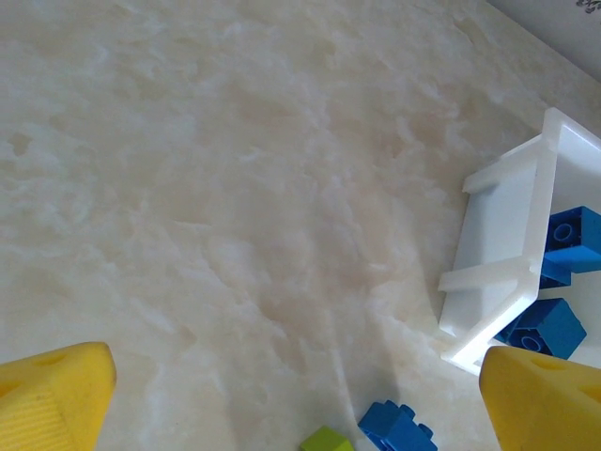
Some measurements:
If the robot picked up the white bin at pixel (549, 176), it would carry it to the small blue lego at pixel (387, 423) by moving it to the left in the frame.
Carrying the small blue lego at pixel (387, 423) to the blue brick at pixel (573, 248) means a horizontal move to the right in the frame.
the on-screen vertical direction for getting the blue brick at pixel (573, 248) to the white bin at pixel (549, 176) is up
